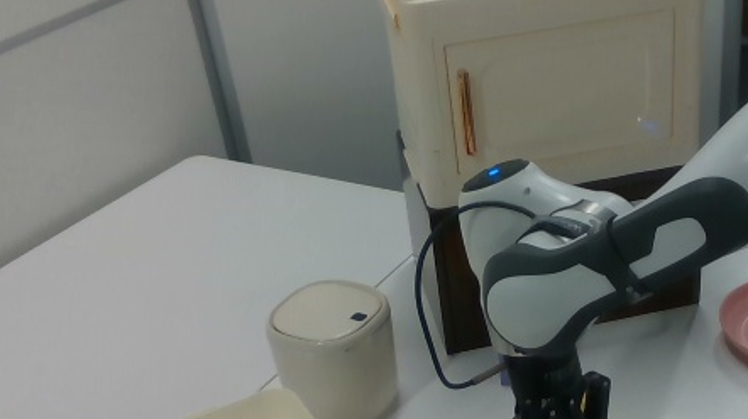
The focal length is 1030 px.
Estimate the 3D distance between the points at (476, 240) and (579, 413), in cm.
23.3
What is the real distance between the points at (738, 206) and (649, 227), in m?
0.068
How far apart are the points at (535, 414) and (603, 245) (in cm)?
30.3
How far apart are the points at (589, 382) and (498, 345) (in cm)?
12.9
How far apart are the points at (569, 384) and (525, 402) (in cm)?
4.9
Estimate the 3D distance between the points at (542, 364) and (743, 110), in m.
0.345
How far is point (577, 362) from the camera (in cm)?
102.6
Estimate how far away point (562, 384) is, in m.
1.013
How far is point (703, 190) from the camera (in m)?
0.734
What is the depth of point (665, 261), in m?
0.765
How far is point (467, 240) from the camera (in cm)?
95.7
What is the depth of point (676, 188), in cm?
75.2
